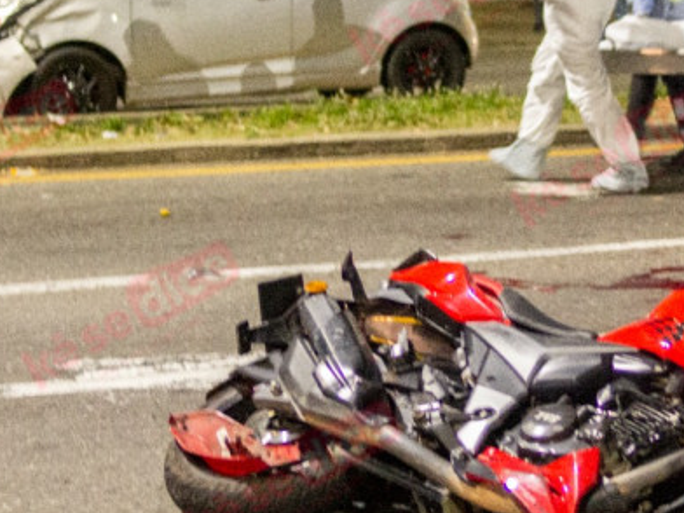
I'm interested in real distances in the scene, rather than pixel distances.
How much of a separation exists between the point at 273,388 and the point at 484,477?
87 centimetres

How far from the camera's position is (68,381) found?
730cm

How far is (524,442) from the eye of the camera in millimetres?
4840

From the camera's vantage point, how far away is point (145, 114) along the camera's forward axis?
14372 mm

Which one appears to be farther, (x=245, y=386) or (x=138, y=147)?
(x=138, y=147)

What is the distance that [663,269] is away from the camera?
9.01 m

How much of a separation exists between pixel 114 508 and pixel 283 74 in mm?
9082

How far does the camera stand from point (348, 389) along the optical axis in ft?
17.0

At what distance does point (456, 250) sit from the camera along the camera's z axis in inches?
373

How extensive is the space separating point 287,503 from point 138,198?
5823mm

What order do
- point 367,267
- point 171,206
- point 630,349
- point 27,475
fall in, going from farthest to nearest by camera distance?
1. point 171,206
2. point 367,267
3. point 27,475
4. point 630,349

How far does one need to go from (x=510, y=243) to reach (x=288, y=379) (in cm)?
440

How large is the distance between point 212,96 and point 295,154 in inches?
86.2

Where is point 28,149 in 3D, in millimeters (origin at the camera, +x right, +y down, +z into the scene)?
(-1866, -641, 12219)

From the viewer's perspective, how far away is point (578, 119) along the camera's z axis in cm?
1316

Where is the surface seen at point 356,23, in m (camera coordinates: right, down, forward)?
(0.11, -1.70, 14.83)

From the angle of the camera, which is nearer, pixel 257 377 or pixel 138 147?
pixel 257 377

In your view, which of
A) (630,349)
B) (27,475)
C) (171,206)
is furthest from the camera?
(171,206)

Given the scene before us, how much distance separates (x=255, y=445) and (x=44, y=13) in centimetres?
882

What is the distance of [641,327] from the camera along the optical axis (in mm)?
4970

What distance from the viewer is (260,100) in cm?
1584

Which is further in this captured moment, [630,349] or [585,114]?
[585,114]

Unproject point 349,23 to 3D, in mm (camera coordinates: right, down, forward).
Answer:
(57, -1698, 14820)
